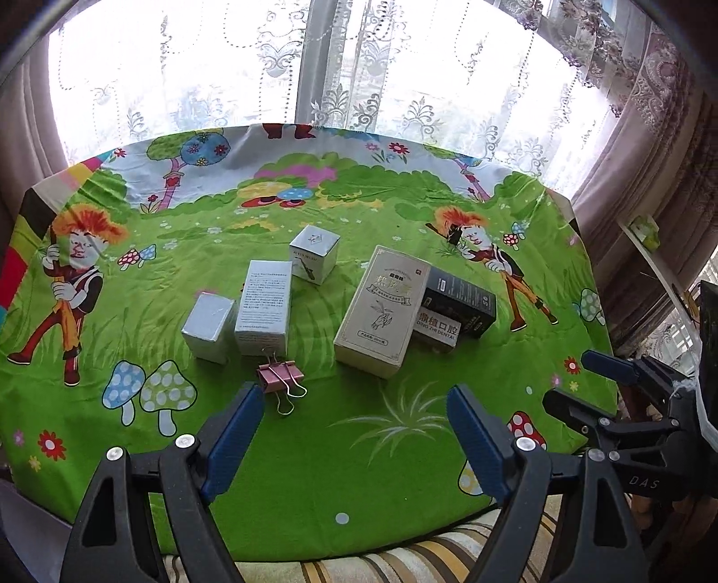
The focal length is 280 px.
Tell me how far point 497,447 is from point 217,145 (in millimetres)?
583

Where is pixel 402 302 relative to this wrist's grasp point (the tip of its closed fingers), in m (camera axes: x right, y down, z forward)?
(0.038, -0.041, 0.080)

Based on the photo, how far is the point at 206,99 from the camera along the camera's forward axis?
0.391 m

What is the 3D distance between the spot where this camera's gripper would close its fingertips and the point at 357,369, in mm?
109

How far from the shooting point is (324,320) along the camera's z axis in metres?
0.264

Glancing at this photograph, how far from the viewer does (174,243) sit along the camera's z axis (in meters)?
0.297

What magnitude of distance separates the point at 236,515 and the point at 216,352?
13.0cm

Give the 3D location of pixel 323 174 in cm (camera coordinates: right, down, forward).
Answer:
(-5.3, -23.9, 44.3)

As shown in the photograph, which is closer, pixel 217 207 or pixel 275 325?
pixel 275 325

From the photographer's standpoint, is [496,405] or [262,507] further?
[496,405]

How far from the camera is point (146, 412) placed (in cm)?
17.3

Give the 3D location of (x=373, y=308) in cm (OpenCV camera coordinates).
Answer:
(1.5, -0.1, 20.7)

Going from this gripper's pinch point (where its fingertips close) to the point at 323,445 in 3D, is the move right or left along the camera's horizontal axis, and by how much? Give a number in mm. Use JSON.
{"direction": "left", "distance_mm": 23}

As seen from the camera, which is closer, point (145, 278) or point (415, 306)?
point (415, 306)

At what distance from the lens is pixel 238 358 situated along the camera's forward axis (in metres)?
0.224

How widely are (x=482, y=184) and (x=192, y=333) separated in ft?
1.953

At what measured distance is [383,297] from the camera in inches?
8.30

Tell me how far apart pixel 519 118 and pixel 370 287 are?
28.83 inches

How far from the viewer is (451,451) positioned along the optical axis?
0.672 feet

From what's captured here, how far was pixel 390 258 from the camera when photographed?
22.7cm

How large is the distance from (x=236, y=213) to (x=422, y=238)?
0.269m

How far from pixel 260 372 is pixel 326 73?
0.583 meters

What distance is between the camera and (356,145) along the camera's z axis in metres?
0.482

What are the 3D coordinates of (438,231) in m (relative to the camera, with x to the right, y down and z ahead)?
(0.132, -0.123, 0.404)

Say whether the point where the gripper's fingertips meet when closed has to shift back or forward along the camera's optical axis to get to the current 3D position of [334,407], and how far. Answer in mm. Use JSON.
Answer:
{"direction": "forward", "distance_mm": 84}

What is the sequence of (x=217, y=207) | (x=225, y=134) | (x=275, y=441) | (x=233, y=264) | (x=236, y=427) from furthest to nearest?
(x=225, y=134) → (x=217, y=207) → (x=233, y=264) → (x=275, y=441) → (x=236, y=427)

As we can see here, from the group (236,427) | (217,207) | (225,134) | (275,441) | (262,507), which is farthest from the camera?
(225,134)
